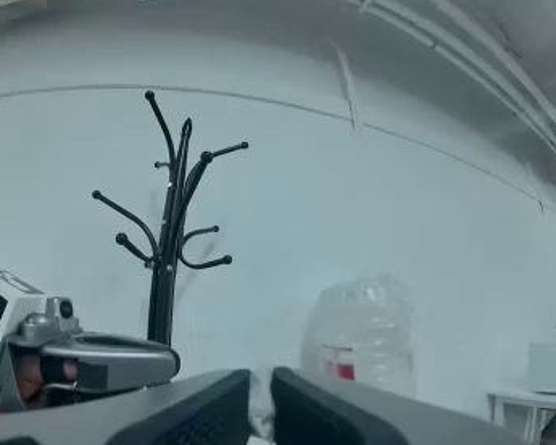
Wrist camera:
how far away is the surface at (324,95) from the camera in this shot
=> 1214 mm
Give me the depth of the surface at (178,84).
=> 986 mm
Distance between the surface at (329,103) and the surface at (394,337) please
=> 1105 mm
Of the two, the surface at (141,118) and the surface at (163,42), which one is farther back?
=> the surface at (163,42)
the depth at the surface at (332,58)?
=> 1403 mm
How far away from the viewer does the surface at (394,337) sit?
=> 546 mm
